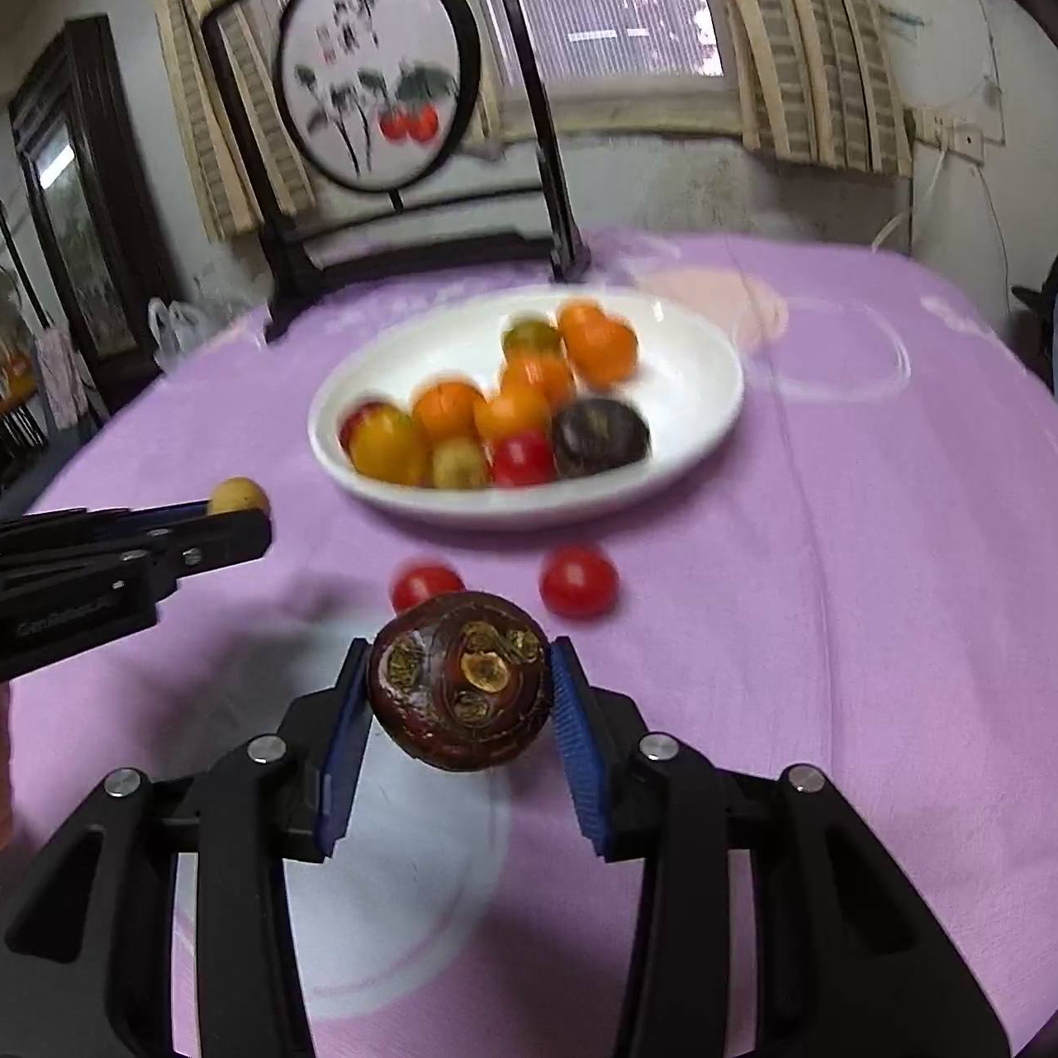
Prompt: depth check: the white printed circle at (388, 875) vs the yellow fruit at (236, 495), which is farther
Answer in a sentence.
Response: Between the yellow fruit at (236, 495) and the white printed circle at (388, 875), the one that lies farther from the camera is the yellow fruit.

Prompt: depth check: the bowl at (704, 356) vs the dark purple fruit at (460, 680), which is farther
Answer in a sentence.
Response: Between the dark purple fruit at (460, 680) and the bowl at (704, 356), the one that lies farther from the camera is the bowl.

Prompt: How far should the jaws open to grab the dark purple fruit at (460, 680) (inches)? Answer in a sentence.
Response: The estimated width of the dark purple fruit at (460, 680) is 1.6 inches.

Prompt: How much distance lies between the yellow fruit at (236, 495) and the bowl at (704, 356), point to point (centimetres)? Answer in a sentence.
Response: Going straight from the yellow fruit at (236, 495) to the bowl at (704, 356) covers 26.6 centimetres.

